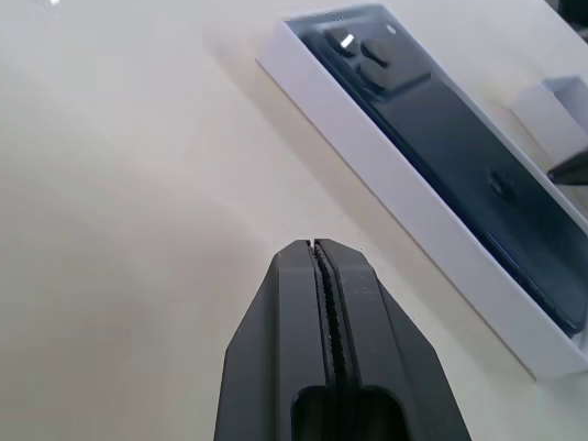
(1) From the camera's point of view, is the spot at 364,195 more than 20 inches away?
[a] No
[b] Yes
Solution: a
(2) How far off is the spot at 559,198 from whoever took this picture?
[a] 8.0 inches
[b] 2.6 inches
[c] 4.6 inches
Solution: a
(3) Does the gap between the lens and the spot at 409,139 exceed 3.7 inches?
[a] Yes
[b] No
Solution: a
